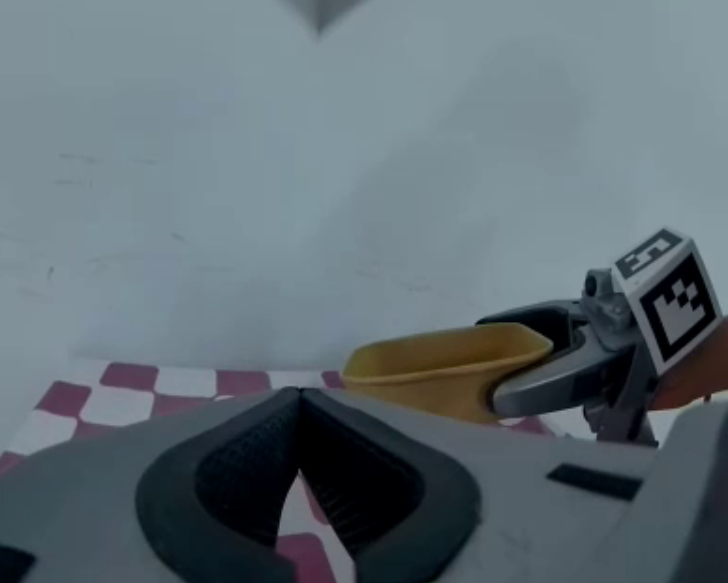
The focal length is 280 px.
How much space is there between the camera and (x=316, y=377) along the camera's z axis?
0.48 metres

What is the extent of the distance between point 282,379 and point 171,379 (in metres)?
0.18

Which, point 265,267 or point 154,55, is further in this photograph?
point 265,267

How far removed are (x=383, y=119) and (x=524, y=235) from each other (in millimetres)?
447

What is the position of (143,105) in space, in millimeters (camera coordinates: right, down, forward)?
(-343, -296, 302)

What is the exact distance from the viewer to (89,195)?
0.28m

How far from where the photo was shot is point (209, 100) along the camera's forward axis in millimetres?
417

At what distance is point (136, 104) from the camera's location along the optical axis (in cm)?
28.9

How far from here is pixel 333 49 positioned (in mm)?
652

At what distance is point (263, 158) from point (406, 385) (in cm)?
63.4

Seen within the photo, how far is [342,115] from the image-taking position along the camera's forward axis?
69.3 cm

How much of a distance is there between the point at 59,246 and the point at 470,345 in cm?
55.0

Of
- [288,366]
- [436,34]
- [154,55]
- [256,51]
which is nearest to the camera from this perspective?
[154,55]

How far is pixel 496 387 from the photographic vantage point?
0.20 m

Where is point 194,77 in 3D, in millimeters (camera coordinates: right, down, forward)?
(-297, -394, 366)

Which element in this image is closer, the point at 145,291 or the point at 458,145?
the point at 145,291

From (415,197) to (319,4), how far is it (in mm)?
695

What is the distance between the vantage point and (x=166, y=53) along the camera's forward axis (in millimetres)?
295

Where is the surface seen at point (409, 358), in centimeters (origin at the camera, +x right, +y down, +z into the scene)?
(4.9, 7.1, 30.3)

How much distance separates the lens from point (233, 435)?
6.6 cm

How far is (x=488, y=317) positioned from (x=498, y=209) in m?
0.43

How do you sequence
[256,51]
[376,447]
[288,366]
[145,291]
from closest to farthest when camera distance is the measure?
[376,447], [145,291], [256,51], [288,366]

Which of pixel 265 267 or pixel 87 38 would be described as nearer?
pixel 87 38
